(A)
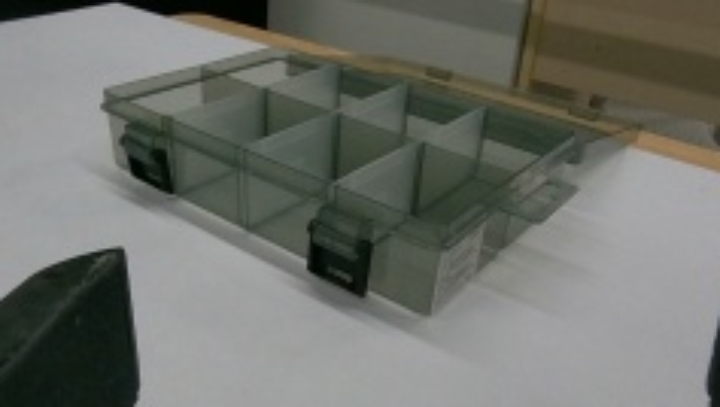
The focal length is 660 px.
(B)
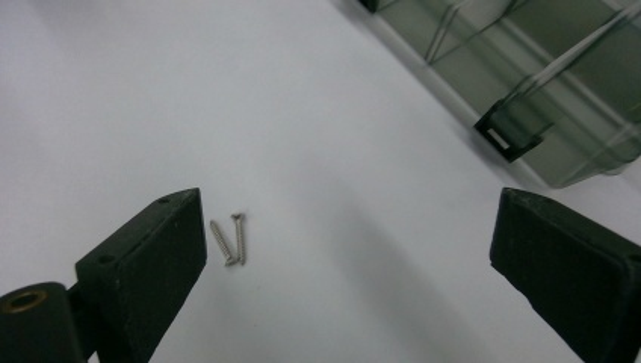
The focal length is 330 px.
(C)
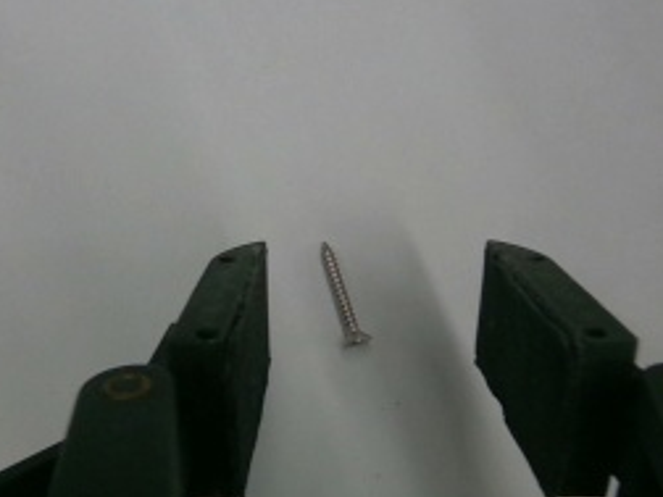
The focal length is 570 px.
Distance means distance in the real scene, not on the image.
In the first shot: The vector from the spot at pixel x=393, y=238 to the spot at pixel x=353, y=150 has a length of 96 millimeters.
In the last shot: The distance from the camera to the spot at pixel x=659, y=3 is 148 millimeters.
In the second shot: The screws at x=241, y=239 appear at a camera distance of 158 millimeters.
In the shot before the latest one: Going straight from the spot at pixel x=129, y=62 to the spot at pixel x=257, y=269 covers 143 millimeters.
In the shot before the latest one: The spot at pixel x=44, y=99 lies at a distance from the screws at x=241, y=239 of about 140 millimeters.
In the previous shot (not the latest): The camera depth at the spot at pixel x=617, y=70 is 166 millimeters.
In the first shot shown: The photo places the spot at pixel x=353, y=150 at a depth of 321 millimeters.
